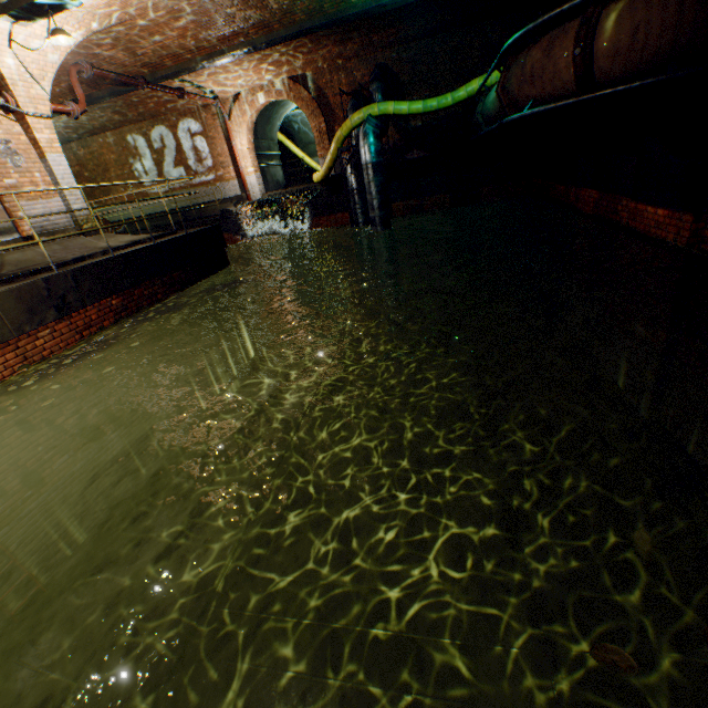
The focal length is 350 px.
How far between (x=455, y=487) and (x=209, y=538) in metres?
4.89

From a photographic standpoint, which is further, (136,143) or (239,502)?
(136,143)

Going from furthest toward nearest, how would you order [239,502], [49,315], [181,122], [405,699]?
[181,122], [239,502], [49,315], [405,699]

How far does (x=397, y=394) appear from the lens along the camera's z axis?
410 inches

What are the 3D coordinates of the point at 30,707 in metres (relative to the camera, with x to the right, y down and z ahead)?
(-4.22, 4.61, 4.62)

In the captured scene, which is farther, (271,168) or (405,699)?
(271,168)

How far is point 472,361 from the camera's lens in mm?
10992

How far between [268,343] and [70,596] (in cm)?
1043

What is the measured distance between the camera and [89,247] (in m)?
8.34

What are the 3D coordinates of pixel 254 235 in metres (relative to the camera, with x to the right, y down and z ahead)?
(-4.34, -5.21, 15.50)

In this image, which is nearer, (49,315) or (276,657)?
(276,657)

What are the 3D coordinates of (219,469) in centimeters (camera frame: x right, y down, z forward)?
(-309, 266, 815)

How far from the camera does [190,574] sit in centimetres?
618

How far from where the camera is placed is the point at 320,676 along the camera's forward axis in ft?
15.6

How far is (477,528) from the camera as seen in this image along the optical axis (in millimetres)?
6211

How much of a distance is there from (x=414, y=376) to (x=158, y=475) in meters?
7.31

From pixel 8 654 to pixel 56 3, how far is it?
10.7m

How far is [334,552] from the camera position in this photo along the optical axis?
21.0 feet

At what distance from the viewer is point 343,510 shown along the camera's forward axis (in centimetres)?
718

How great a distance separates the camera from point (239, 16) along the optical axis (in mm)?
9039

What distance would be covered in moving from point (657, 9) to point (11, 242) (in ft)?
37.0

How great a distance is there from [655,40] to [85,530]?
11.1 metres

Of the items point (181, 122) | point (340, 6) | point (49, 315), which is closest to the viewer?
point (49, 315)
